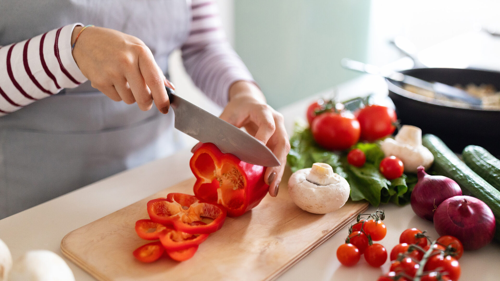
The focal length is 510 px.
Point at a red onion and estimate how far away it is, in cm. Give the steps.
Pixel: (465, 221)
Edges: (437, 208), (494, 234)
Apparent size = √((494 - 437)² + (234 - 208)²) = 63 px
Actual size ≈ 6.1 cm
Depth = focal length · actual size / apparent size = 510 · 6.1 / 63 = 49.4 cm
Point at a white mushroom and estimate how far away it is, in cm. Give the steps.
Pixel: (318, 189)
Edges: (288, 184), (348, 194)
Apparent size = √((348 - 288)² + (194 - 184)²) = 61 px
Actual size ≈ 6.7 cm
Depth = focal length · actual size / apparent size = 510 · 6.7 / 61 = 56.0 cm
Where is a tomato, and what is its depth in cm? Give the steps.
Pixel: (336, 130)
Edges: (311, 129), (360, 131)
Apparent size = √((360 - 311)² + (131 - 129)²) = 49 px
Actual size ≈ 6.8 cm
Depth = focal length · actual size / apparent size = 510 · 6.8 / 49 = 70.8 cm
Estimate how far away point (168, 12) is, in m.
0.710
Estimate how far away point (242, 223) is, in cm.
55.4
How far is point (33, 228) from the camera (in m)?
0.546
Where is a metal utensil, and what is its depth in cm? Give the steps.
Pixel: (412, 81)
Edges: (340, 61), (481, 101)
Apparent size = √((481 - 340)² + (101 - 61)²) = 147 px
Actual size ≈ 22.5 cm
Depth = focal length · actual size / apparent size = 510 · 22.5 / 147 = 78.1 cm
